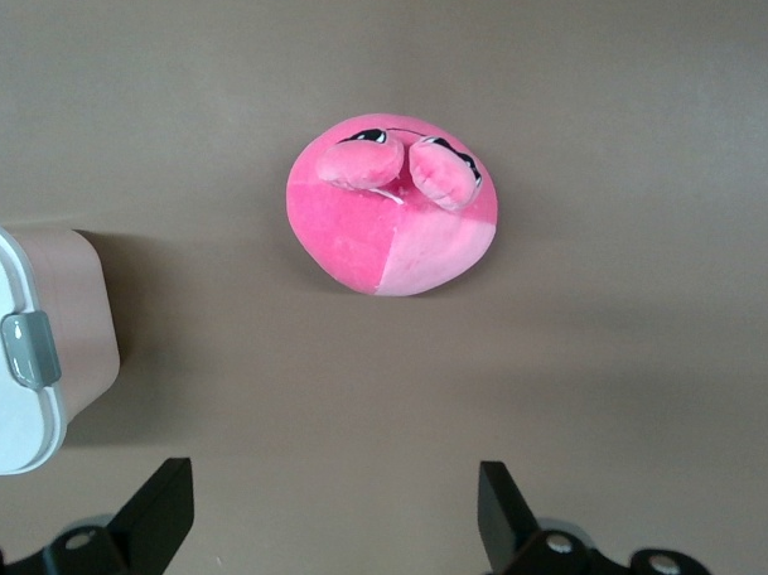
Centering the claw on the toy at (392, 204) means moving it 2.8 cm to the right and 10.4 cm up.
